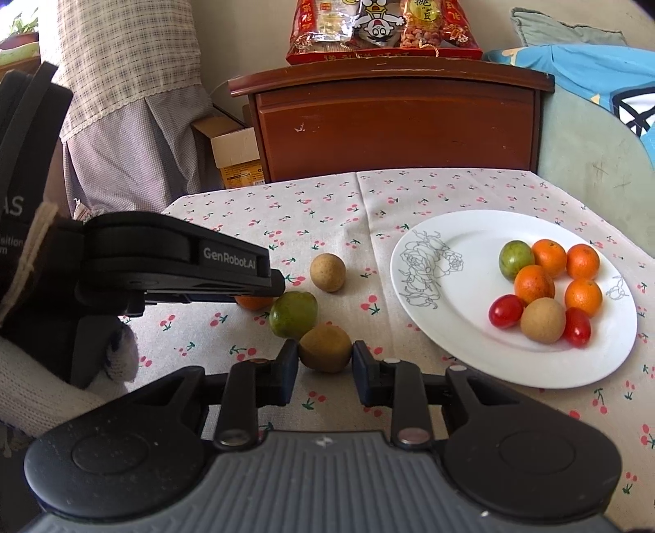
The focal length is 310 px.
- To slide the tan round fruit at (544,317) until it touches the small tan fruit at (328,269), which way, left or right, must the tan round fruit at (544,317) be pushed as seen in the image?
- Left.
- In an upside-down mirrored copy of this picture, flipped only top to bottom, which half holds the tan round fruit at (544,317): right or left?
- Right.
